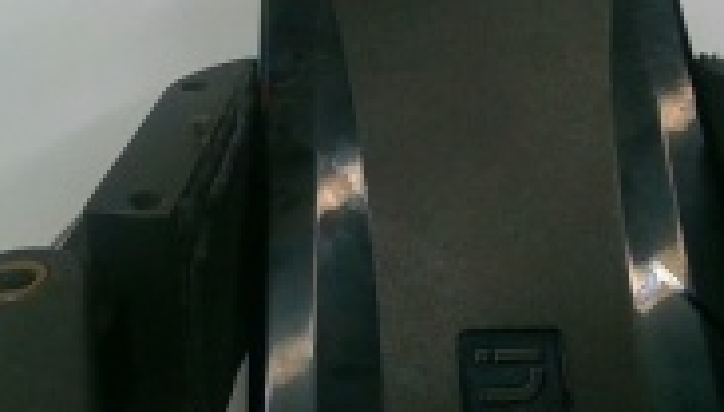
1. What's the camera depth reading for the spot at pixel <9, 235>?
11.5 cm
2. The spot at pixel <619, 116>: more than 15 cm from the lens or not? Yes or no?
no
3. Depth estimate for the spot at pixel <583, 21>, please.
9.1 cm
